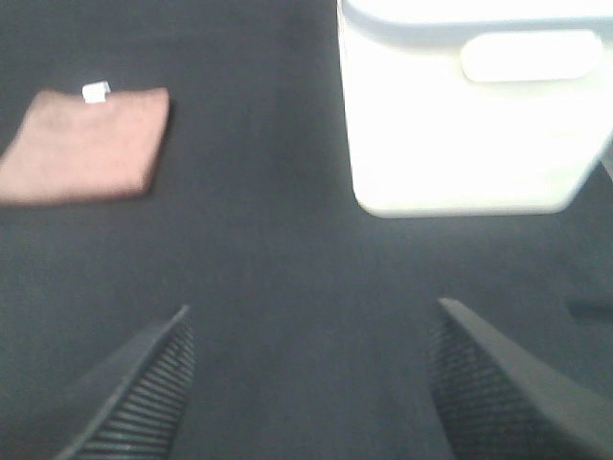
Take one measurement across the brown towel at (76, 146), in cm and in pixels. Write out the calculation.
Actual size ≈ 17.4 cm
Edge pixels: (8, 147), (158, 145)
Size in pixels = √((158 - 8)² + (147 - 145)²) = 150 px
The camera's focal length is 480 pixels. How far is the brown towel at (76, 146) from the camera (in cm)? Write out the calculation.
Distance = focal length × actual size / size in pixels = 480 × 17.4 / 150 = 55.7 cm
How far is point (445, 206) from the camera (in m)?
0.462
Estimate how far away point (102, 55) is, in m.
0.682
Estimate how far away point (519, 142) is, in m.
0.391
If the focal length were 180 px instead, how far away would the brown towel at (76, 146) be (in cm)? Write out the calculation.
Distance = focal length × actual size / size in pixels = 180 × 17.4 / 150 = 20.9 cm
